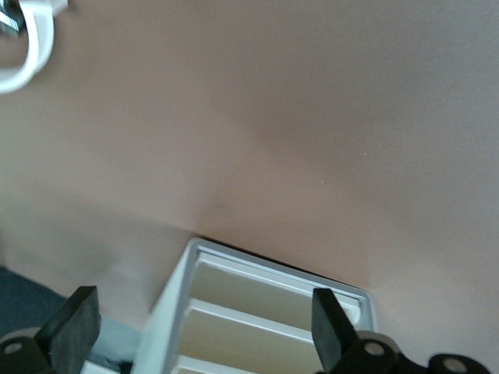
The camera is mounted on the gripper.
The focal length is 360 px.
Q1. Quick one: gripper-relative move to the white curved clip, all three components? Use mm. A rough figure will do. Format: JSON Count right and down and forward as positive.
A1. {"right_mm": -126, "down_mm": -176, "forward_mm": 119}

